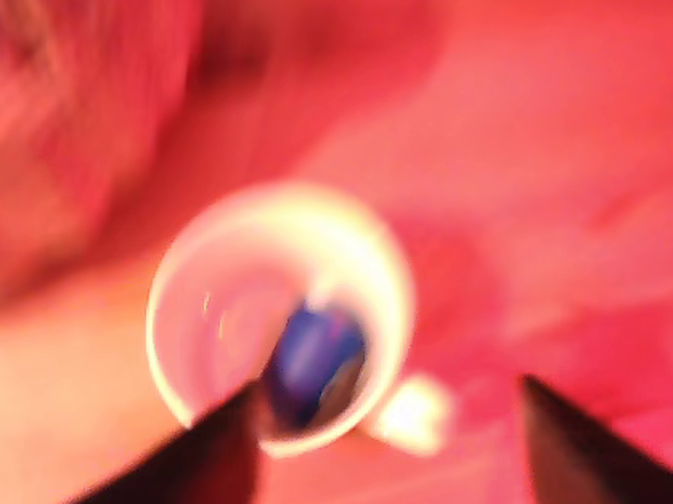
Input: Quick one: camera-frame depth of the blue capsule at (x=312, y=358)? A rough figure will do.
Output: 26 cm
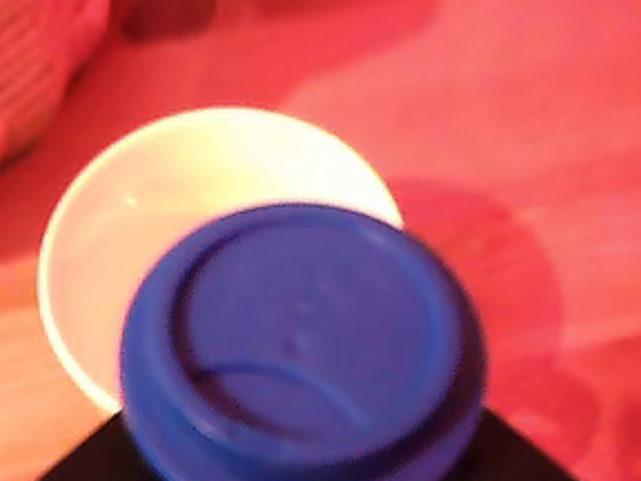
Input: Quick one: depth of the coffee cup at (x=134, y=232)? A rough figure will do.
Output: 25 cm
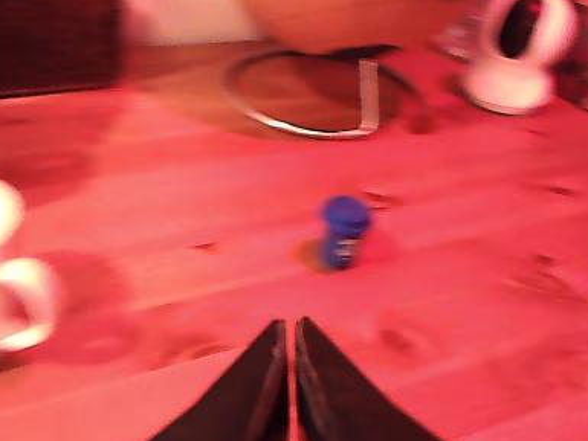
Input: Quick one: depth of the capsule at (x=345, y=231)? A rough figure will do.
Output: 43 cm
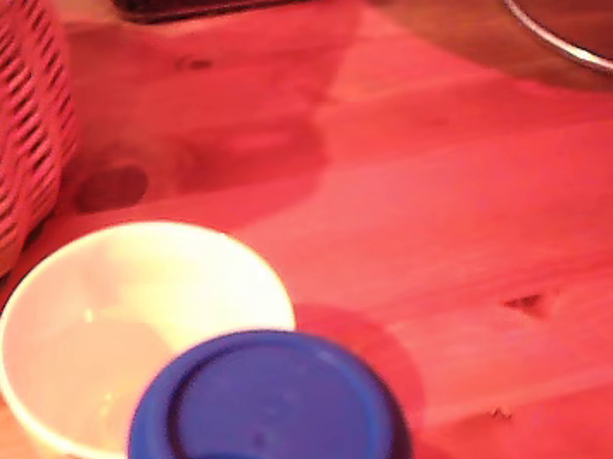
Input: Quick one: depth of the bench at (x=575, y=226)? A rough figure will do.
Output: 37 cm
